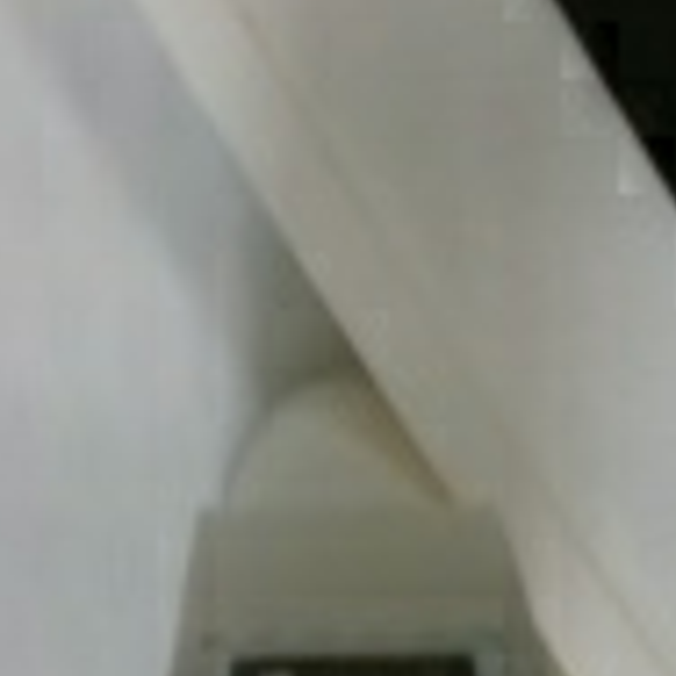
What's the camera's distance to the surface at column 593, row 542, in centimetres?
12.0 cm
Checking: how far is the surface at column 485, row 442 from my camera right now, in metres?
0.119 m
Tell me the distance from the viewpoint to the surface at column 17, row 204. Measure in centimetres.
14.1 cm
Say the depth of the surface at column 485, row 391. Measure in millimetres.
118 mm
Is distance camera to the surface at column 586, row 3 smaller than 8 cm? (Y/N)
N
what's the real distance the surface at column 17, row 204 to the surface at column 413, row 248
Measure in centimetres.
5.4 cm
